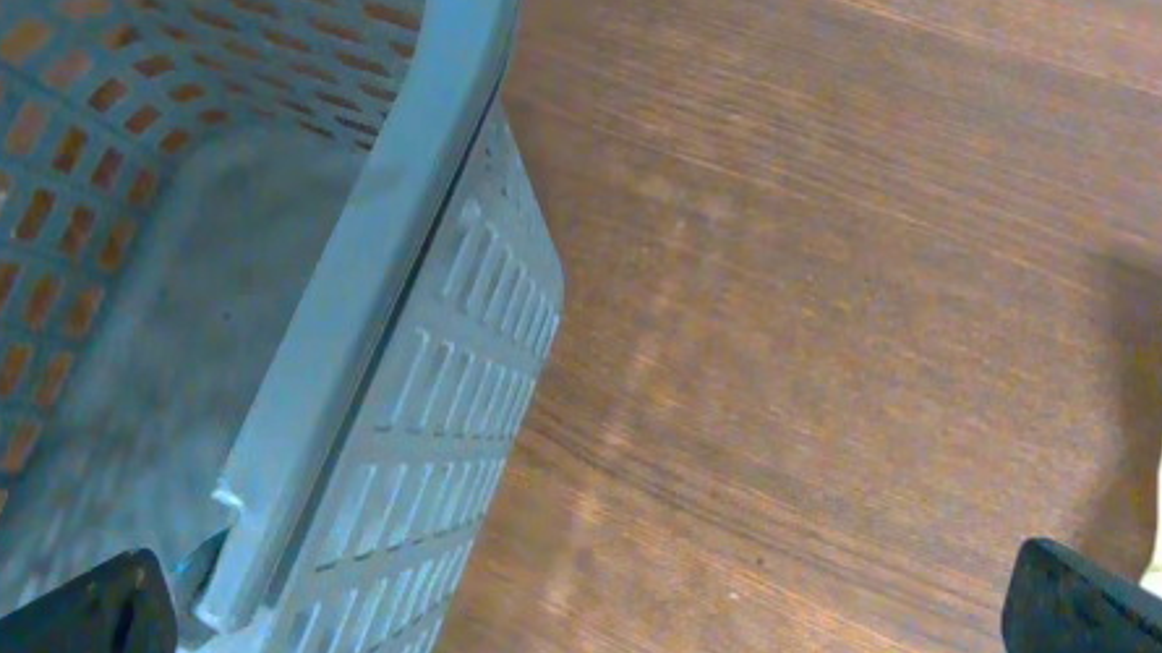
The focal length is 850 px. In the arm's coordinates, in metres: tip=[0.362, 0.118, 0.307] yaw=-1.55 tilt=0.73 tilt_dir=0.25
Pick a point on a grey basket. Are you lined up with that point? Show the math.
Grey basket: at (160, 278)
Going straight down, the gripper lands at: (722, 528)
Error right in the picture ≈ -0.286 m
Error up in the picture ≈ 0.121 m
Picture right, in the arm's axes = (cos(yaw), sin(yaw)) = (cos(-1.55), sin(-1.55)) = (0.021, -1.000)
Picture up, in the arm's axes = (-sin(yaw), cos(yaw)) = (1.000, 0.021)
Move = error right * picture right + error up * picture up = -0.286 * (0.021, -1.000) + 0.121 * (1.000, 0.021) = (0.115, 0.289) m
Target = tip + move = (0.362, 0.118) + (0.115, 0.289) = (0.477, 0.407) m
Length of the move = sqrt(0.115^2 + 0.289^2) = 0.311 m
Lined up (within 0.02 m)? 0.311 >= 0.02, so no
